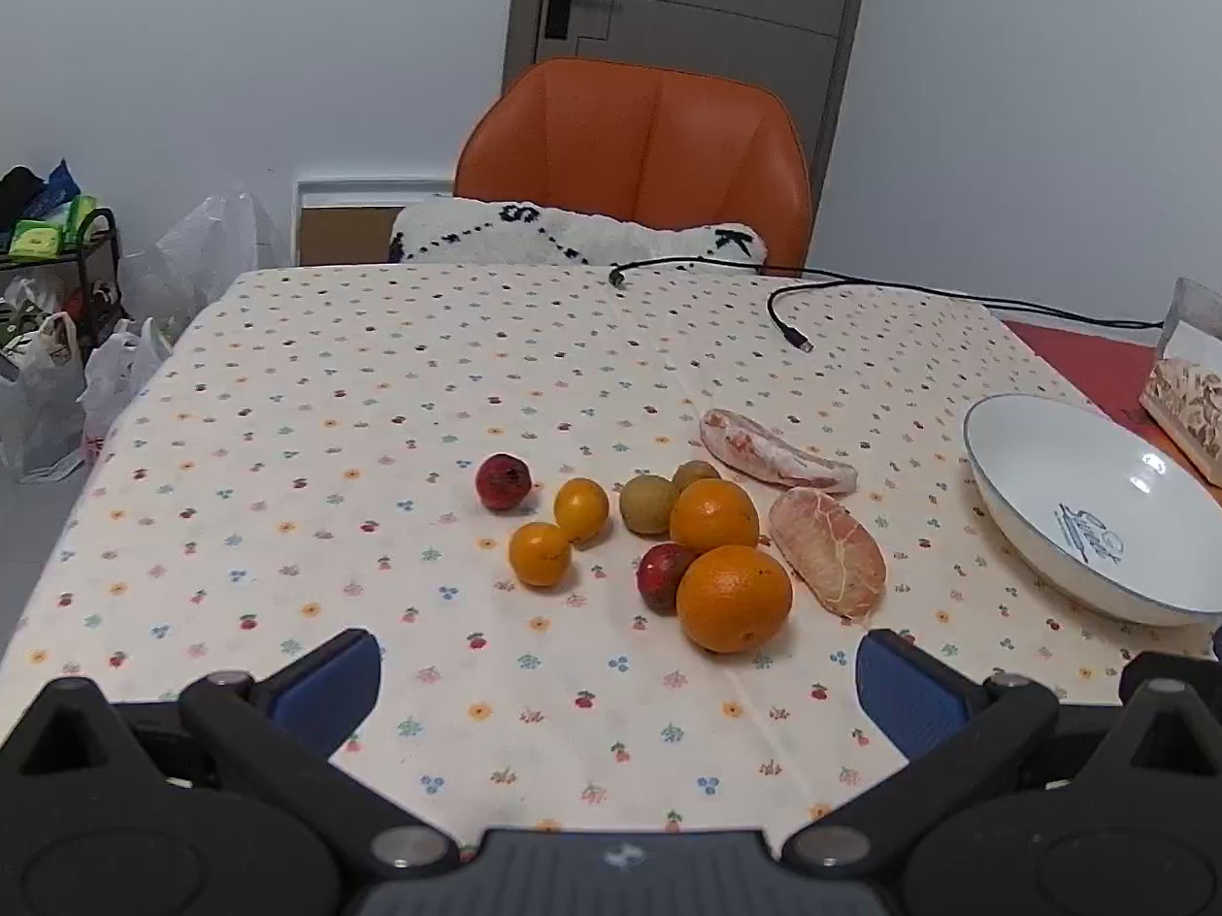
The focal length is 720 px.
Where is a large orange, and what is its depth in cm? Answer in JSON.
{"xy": [735, 593], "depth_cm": 25.1}
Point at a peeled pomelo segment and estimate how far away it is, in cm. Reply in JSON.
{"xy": [821, 540], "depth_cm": 31.1}
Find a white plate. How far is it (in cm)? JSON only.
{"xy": [1091, 501], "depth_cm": 38.6}
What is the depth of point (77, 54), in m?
1.16
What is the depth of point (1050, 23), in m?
0.97
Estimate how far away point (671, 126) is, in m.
0.92
